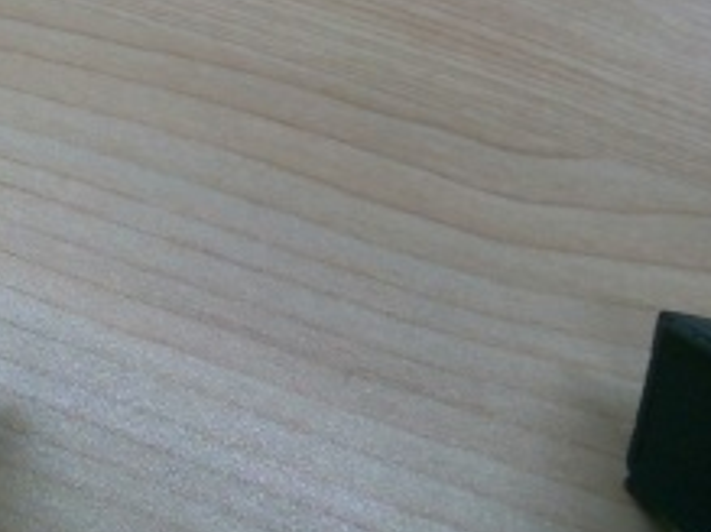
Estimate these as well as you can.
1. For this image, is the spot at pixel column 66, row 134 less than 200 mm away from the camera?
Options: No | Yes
Yes
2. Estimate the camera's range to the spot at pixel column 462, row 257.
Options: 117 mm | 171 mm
117 mm
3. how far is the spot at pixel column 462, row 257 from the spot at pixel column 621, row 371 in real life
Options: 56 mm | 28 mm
28 mm
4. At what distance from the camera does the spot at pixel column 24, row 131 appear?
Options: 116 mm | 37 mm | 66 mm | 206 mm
116 mm
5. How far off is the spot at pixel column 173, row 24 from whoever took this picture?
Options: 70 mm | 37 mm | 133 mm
133 mm
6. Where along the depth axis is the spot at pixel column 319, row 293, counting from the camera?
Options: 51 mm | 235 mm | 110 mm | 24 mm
110 mm
